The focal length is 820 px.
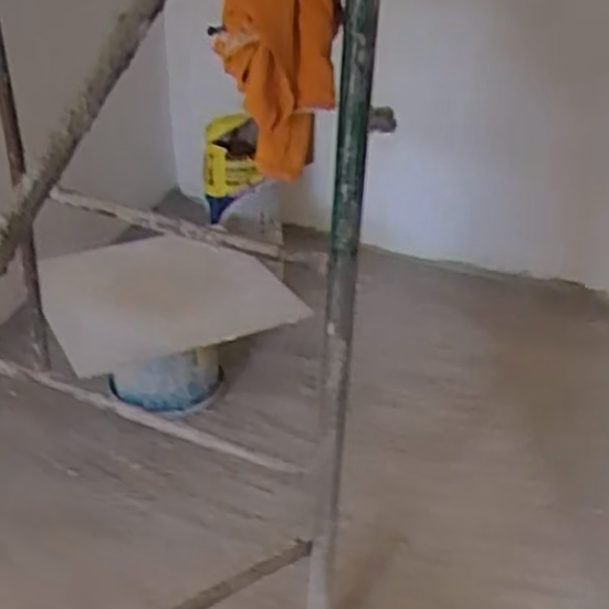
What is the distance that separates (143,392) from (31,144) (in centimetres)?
101.8

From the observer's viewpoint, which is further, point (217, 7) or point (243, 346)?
point (243, 346)

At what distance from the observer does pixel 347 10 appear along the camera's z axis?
104.5 cm

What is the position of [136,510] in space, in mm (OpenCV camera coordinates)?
(-423, 518, 2044)

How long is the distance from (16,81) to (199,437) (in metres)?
0.688

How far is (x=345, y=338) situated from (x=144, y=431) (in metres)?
1.194

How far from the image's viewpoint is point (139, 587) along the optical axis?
6.255 feet

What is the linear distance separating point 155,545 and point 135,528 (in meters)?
0.082

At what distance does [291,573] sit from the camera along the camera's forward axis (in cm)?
177.1

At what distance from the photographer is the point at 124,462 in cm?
217.1

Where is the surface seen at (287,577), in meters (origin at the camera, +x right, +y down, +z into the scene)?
(-0.036, 0.597, 1.769)

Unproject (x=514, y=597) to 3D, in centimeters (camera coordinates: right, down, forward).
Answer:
(46.7, 65.1, 180.4)

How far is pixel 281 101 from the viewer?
103.1cm

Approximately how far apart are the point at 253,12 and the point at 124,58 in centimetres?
33.9

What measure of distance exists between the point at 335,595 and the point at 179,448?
0.597m

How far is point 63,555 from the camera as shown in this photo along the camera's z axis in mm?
2012

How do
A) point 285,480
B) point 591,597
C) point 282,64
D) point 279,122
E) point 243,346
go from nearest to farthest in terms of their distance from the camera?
point 282,64
point 279,122
point 591,597
point 285,480
point 243,346

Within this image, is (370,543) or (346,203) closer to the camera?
(346,203)

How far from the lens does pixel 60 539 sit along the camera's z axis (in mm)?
2048

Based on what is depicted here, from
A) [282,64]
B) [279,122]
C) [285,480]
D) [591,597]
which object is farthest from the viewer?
[285,480]

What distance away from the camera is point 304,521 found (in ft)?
6.469

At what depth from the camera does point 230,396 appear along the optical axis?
2.480 m
